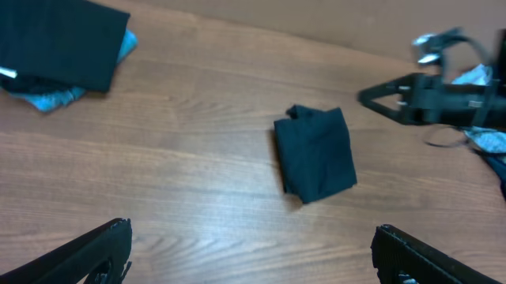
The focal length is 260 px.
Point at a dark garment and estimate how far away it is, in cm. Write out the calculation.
Location: (311, 134)
Edges: (307, 108), (322, 198)
Size in the image = √((322 − 307)² + (198 − 108)²) = 91 px
True size ≈ 20.0 cm
Distance = focal length × true size / size in the image = 260 × 20.0 / 91 = 57.1 cm
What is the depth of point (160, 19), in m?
0.618
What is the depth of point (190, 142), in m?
0.522
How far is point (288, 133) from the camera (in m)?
0.533
